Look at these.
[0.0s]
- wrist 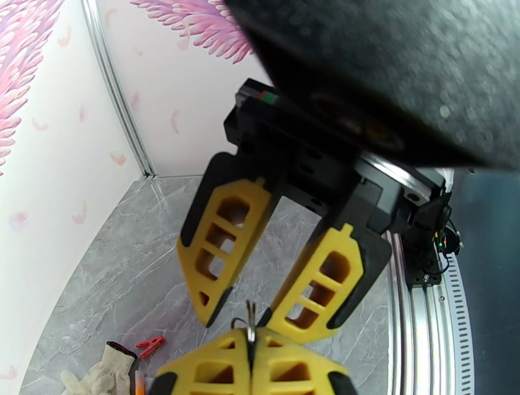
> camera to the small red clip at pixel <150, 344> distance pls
0.387m.
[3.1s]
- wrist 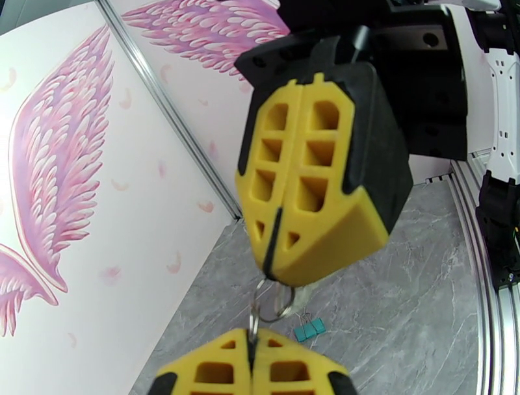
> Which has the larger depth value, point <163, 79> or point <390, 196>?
Point <163, 79>.
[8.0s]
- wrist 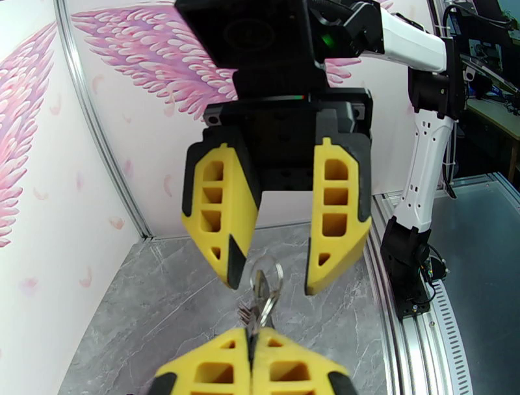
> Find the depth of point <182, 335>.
0.513m.
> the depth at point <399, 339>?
0.378m.
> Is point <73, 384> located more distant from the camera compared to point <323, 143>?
Yes.
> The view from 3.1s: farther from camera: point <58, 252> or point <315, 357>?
Point <58, 252>.
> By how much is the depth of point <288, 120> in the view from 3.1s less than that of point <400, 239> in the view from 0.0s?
0.370m.
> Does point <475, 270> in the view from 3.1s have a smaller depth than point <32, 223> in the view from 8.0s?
Yes.
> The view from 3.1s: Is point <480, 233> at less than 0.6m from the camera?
Yes.
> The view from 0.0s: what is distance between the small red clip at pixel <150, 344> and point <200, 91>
0.622m.
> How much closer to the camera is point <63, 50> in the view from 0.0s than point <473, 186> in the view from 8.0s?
0.137m.
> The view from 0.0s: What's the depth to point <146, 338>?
0.409m.
